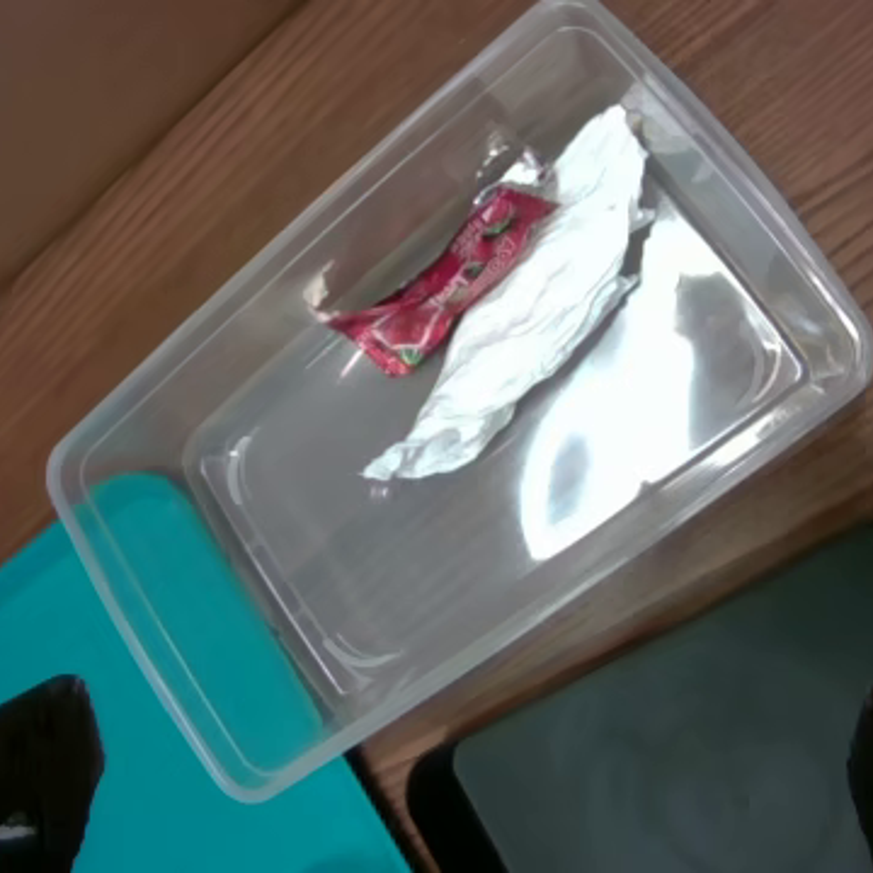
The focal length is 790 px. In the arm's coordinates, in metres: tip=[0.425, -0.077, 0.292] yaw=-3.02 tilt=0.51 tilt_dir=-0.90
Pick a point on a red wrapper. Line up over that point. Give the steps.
Red wrapper: at (398, 328)
Where the gripper would land: (647, 503)
Offset right in the image ≈ -0.119 m
Offset up in the image ≈ 0.086 m
Image right, in the arm's axes = (cos(yaw), sin(yaw)) = (cos(-3.02), sin(-3.02)) = (-0.993, -0.121)
Image up, in the arm's axes = (-sin(yaw), cos(yaw)) = (0.121, -0.993)
Move = offset right × image right + offset up × image up = -0.119 × (-0.993, -0.121) + 0.086 × (0.121, -0.993) = (0.129, -0.071) m
Target = tip + move = (0.425, -0.077) + (0.129, -0.071) = (0.554, -0.148) m
Length of the move = √(0.129² + (-0.071)²) = 0.147 m
Lined up to begin with (within 0.02 m)? 0.147 ≥ 0.02, so no
